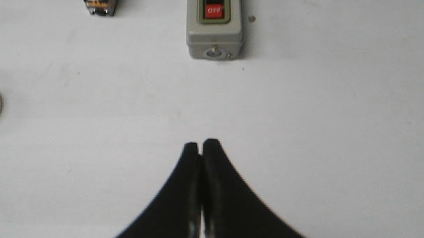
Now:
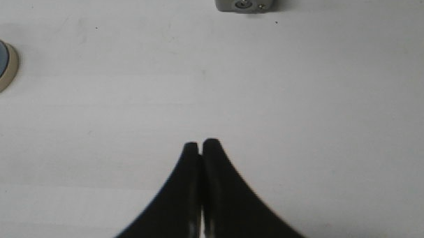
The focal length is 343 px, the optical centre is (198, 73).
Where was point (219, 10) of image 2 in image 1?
[192, 57]
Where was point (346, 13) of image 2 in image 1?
[302, 62]
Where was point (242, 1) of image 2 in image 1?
[213, 51]
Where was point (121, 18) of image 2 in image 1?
[103, 65]
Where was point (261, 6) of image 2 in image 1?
[229, 55]
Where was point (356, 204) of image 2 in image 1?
[316, 233]
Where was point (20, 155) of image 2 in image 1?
[0, 195]
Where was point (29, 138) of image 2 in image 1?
[10, 178]
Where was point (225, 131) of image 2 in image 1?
hidden
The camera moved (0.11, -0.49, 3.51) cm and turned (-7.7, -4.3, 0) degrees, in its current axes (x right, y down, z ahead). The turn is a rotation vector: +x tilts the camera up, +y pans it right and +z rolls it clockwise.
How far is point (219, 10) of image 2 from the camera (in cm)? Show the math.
Same point in image 1: (192, 57)
Lens distortion: small
With the camera's turn undone = (192, 57) rotated by (7.7, 4.3, 0) degrees = (218, 10)
Parallax in x = 218 - 219 = -1 px, too small to triangulate
Estimated depth ~ 35.3 cm
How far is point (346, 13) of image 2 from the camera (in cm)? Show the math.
Same point in image 1: (302, 62)
Lens distortion: small
With the camera's turn undone = (302, 62) rotated by (7.7, 4.3, 0) degrees = (333, 14)
Parallax in x = 333 - 346 = -13 px
Pixels from centre = 333 - 198 = 135 px
Depth = (focal length * move right - pixels from centre * move ahead) / parallax = (343 * 0.11 - 135 * 3.51) / (-13) = (37.73 - 473.85) / (-13) = -436.12 / (-13) = 33.5 cm
